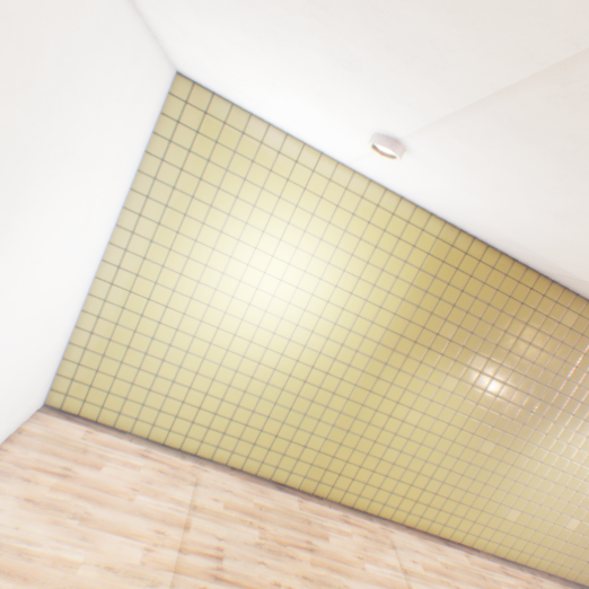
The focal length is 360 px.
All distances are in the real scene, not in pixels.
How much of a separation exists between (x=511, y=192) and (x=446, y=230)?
7.19ft

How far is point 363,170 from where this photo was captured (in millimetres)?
4198

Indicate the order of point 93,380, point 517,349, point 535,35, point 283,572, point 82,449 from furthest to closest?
point 517,349 → point 93,380 → point 82,449 → point 283,572 → point 535,35

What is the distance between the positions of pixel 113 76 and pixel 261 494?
199 inches

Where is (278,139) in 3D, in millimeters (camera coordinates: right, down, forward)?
(-186, -1839, 4252)

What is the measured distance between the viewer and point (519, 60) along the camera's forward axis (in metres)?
1.27

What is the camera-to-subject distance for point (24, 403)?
4.12 m

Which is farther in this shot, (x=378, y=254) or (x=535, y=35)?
(x=378, y=254)

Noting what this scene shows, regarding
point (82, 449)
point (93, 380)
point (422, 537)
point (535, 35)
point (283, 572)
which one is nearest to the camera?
point (535, 35)

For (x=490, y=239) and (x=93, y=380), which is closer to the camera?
(x=490, y=239)

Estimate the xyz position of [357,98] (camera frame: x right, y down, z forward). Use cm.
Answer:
(41, -127, 231)

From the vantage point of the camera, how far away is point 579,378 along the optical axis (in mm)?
5435

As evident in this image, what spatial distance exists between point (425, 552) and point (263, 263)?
496 centimetres

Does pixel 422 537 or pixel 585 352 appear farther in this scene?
pixel 422 537

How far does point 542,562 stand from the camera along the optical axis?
20.6 ft

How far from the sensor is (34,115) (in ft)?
7.23

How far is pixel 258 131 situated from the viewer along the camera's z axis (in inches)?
166

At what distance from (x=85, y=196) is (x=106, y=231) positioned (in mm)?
911

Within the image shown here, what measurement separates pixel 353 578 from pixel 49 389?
4457 mm

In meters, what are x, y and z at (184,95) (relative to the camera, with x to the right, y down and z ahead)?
(-1.23, -2.24, 4.06)

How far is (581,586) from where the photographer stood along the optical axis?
6.44 meters

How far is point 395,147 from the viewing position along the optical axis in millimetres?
2710

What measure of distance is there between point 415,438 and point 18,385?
5.07 metres
